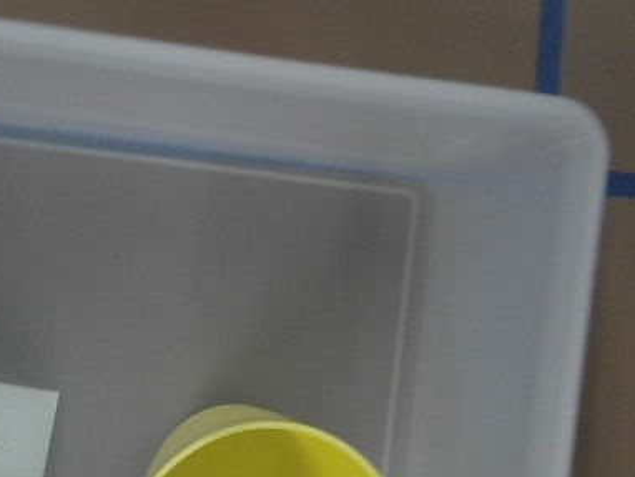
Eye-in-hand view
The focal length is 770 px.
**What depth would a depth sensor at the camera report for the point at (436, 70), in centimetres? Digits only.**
28.9

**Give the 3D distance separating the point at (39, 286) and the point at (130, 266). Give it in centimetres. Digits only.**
3.2

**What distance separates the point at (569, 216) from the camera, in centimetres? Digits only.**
22.6

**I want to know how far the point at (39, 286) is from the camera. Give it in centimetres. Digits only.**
26.3

